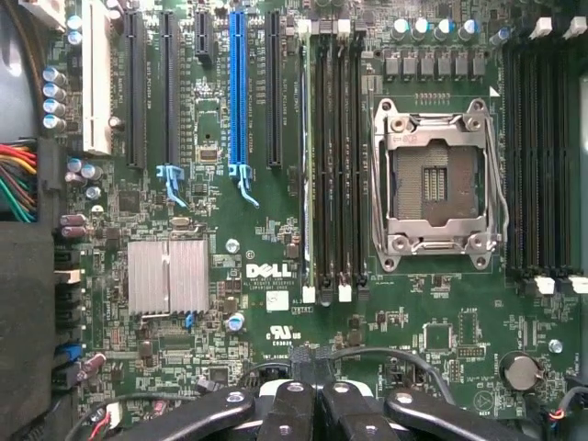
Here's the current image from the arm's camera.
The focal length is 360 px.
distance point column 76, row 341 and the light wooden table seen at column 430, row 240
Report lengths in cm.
no light wooden table in this image

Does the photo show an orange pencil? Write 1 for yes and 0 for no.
0

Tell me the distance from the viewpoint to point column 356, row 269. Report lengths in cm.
21.3

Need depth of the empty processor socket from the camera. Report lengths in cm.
21.7

